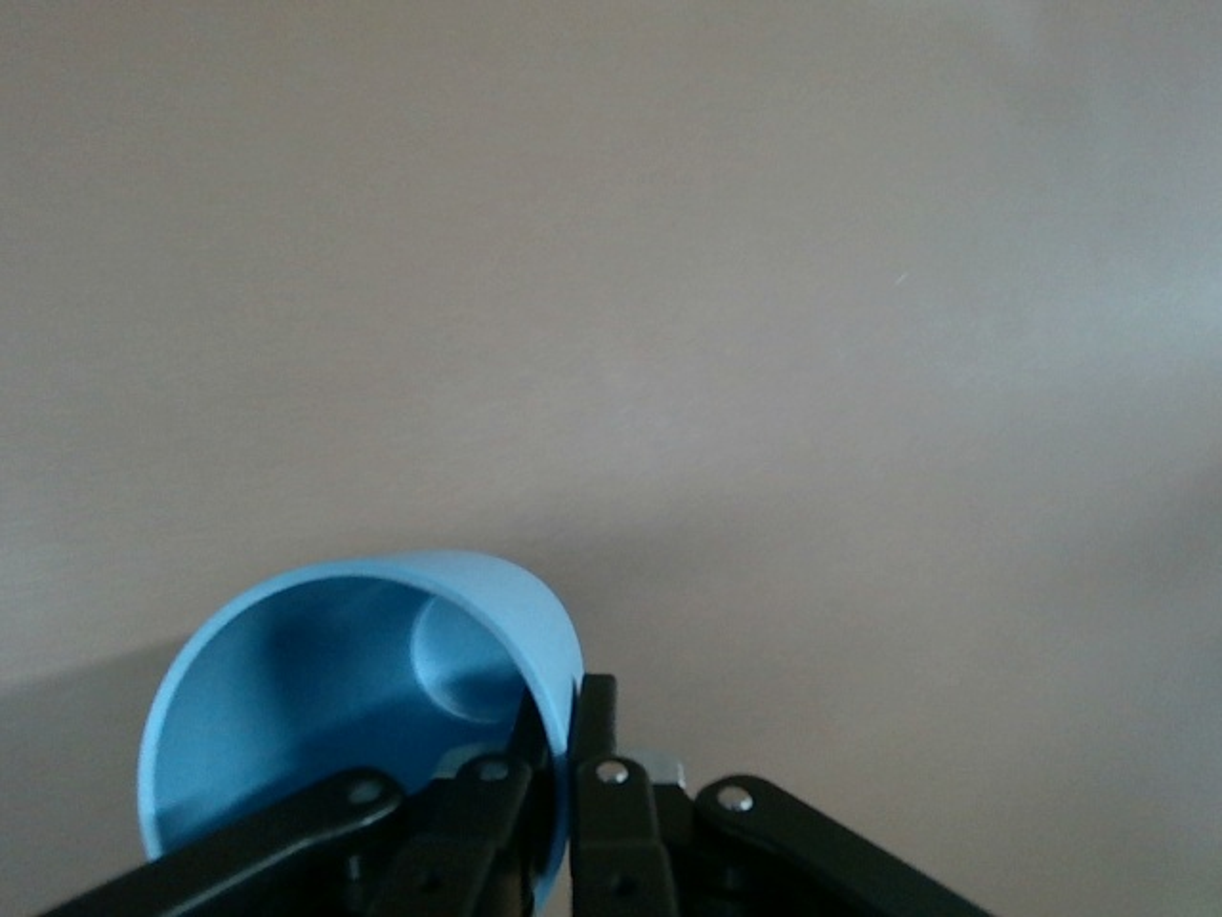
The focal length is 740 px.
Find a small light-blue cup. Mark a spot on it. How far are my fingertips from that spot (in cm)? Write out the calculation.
Where the fingertips would meet: at (570, 746), depth ≈ 16.4 cm
Small light-blue cup: at (388, 663), depth ≈ 20.2 cm
Ahead = object depth − fingertip depth = 20.2 − 16.4 = 3.8 cm
Right of the fingertips ≈ -5.2 cm
Down from the fingertips ≈ -0.8 cm
Distance = √(ahead² + right² + down²) = √(3.8² + (-5.2)² + (-0.8)²) = 6.5 cm
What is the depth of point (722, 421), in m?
0.34
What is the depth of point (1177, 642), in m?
0.50
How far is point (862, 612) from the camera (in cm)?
36.4
